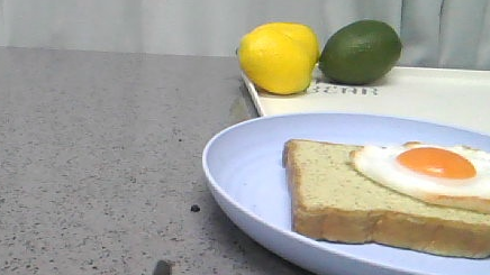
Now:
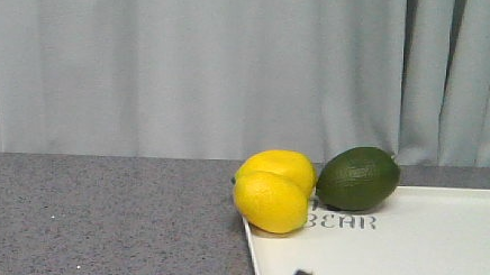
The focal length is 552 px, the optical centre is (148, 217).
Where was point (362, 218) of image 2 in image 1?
[364, 89]
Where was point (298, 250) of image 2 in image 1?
[301, 104]
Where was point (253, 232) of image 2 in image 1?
[257, 91]
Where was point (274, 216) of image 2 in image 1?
[278, 69]
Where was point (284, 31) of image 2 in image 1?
out of view
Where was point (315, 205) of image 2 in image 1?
[318, 80]
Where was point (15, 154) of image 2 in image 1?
[18, 48]
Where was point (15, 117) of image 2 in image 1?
[18, 8]
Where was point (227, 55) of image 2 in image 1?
out of view
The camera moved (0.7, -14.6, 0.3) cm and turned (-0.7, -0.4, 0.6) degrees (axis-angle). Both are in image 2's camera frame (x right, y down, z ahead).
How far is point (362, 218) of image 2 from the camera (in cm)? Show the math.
In image 1: (364, 89)
Lens distortion: small
Without the rotation = (364, 89) rotated by (0.7, 0.4, -0.6) degrees = (368, 79)
Shift in y = 79 − 218 = -139 px
Pixels from centre = 79 − 217 = -138 px
Depth = (focal length × move down − pixels from centre × move ahead) ÷ shift = (552 × (-14.6) − (-138) × 0.3) ÷ (-139) = (-8059.2 − (-41.4)) ÷ (-139) = -8017.8 ÷ (-139) = 57.7 cm
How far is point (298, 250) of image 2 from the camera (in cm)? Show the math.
In image 1: (301, 104)
Lens distortion: small
Without the rotation = (301, 104) rotated by (0.7, 0.4, -0.6) degrees = (304, 95)
Shift in y = 95 − 250 = -155 px
Pixels from centre = 95 − 217 = -122 px
Depth = (focal length × move down − pixels from centre × move ahead) ÷ shift = (552 × (-14.6) − (-122) × 0.3) ÷ (-155) = (-8059.2 − (-36.6)) ÷ (-155) = -8022.6 ÷ (-155) = 51.8 cm
